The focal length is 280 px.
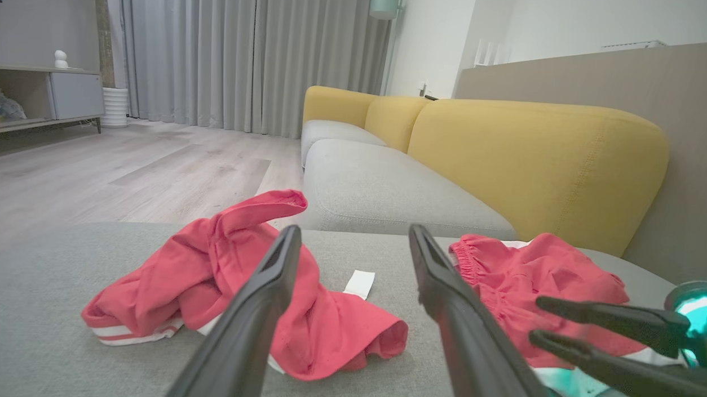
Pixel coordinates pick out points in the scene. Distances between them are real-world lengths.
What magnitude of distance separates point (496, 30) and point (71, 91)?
2.94 m

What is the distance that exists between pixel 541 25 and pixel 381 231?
1686 mm

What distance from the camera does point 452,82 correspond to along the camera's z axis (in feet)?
6.13

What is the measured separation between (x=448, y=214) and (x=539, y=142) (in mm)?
362

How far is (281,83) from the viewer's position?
337.5cm

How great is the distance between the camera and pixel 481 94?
1578mm

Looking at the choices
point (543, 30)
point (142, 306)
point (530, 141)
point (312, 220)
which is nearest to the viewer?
point (142, 306)

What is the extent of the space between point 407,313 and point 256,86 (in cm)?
359.6

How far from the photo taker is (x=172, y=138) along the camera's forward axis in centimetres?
249.8

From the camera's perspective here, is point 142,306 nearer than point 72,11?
Yes

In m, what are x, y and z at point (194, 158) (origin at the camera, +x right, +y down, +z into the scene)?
(-1.169, -0.295, 2.030)

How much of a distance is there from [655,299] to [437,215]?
405 millimetres

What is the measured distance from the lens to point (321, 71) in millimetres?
3416

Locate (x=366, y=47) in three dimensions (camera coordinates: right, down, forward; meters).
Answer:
(0.155, -1.845, 3.420)

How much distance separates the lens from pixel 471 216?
28.01 inches

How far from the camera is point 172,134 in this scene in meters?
2.68

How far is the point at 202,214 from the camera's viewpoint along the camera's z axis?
4.026 ft

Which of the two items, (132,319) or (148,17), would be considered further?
(148,17)

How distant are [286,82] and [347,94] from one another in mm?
1027

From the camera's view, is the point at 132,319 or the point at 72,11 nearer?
the point at 132,319

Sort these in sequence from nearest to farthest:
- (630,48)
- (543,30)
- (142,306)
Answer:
(142,306) → (630,48) → (543,30)

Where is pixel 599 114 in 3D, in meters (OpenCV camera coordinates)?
(0.614, -0.211, 0.677)

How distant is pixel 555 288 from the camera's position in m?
0.28
